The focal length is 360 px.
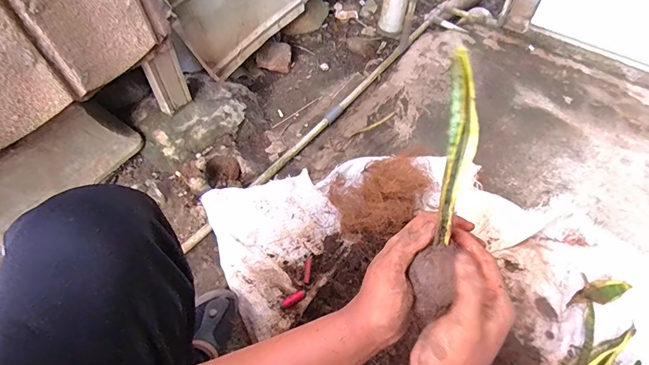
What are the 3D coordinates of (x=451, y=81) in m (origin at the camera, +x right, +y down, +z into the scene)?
(0.420, -0.334, 1.186)

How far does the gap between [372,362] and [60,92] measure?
72.3 centimetres

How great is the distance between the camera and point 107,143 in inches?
33.27

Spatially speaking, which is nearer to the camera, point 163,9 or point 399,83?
point 163,9

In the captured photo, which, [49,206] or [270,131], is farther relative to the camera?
[270,131]

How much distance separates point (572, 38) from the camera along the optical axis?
4.162ft

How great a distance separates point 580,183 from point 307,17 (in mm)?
957

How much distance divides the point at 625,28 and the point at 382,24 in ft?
2.640

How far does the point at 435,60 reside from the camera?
4.041ft

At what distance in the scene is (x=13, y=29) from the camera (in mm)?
517

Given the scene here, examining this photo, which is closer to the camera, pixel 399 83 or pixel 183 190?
pixel 183 190

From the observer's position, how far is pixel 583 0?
3.919 feet

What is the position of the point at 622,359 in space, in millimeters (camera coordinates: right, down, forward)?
(589, 350, 708)

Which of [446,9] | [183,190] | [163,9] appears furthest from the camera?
[446,9]

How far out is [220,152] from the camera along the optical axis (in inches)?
35.27

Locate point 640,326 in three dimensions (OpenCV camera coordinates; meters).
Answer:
(0.661, 0.302, 0.749)

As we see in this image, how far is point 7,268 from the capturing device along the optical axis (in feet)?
1.079

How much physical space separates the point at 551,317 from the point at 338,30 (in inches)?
42.90

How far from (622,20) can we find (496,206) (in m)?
0.885

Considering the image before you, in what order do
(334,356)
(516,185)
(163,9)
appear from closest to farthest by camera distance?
1. (334,356)
2. (163,9)
3. (516,185)

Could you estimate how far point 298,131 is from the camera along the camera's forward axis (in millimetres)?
1029

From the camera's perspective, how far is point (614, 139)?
1066 mm

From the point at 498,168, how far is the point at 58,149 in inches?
42.36
